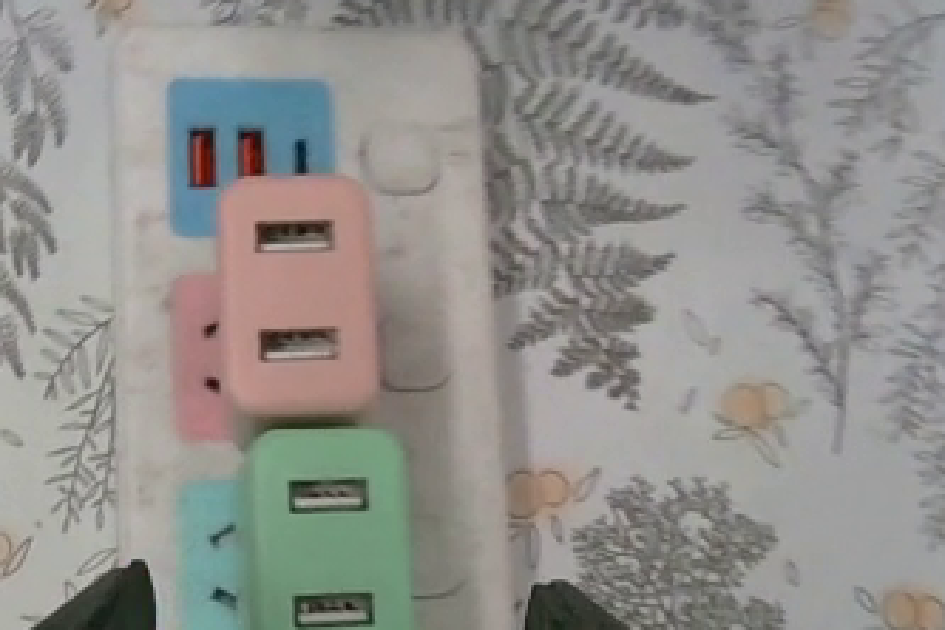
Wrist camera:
Q: With the least rotation, the arm should get the plug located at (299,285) off the edge of the image. Should the camera yaw left or right?
A: right
Q: Would the right arm have the shorter reach to the plug, if arms stood at the photo's left and right edges?
A: no
